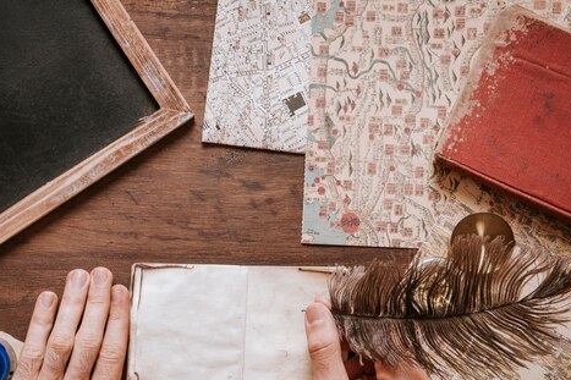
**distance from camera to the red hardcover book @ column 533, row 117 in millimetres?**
623

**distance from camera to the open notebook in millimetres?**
632

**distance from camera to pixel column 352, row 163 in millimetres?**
640

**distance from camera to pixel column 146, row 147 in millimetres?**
632

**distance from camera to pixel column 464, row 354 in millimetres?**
551

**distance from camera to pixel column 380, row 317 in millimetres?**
566

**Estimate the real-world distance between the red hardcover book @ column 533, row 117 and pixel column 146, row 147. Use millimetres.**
311

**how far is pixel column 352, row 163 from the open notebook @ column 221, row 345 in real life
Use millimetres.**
183

